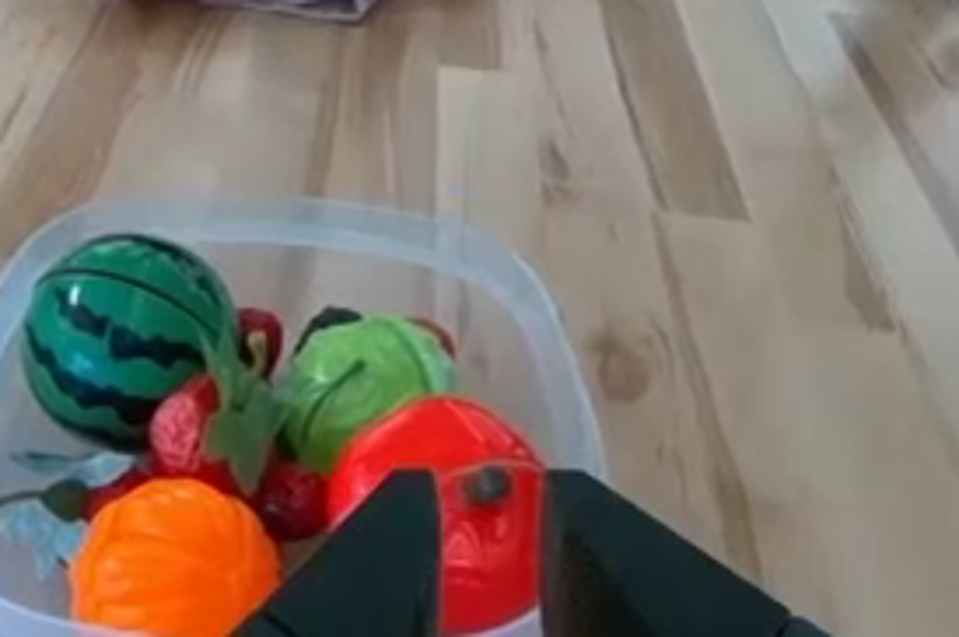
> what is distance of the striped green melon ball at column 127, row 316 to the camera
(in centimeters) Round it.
roughly 31 cm
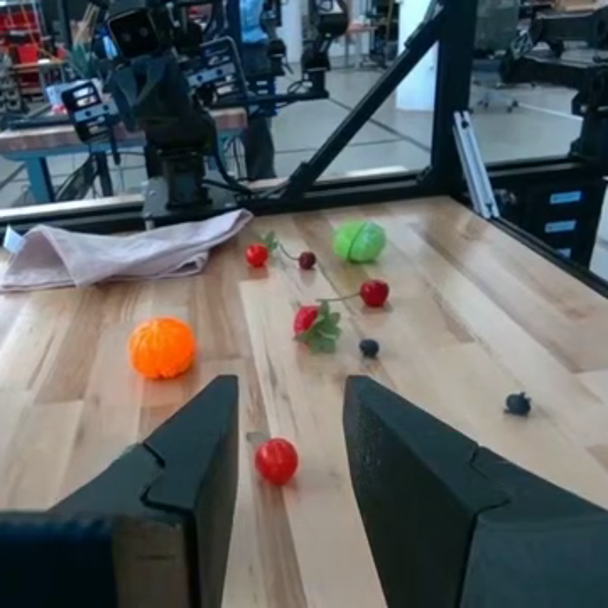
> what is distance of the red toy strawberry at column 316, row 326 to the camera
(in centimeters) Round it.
roughly 44 cm
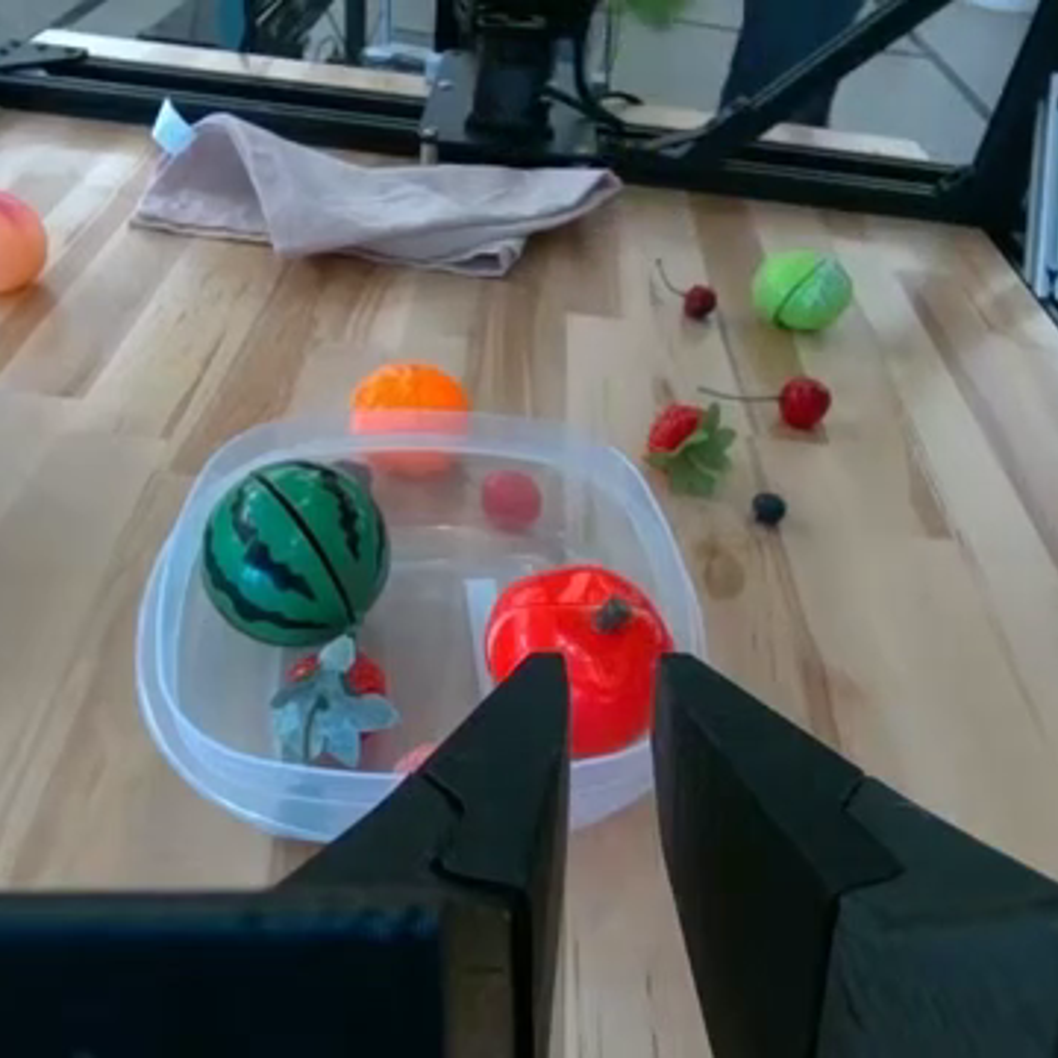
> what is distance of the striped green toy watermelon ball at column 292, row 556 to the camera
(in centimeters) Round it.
roughly 29 cm
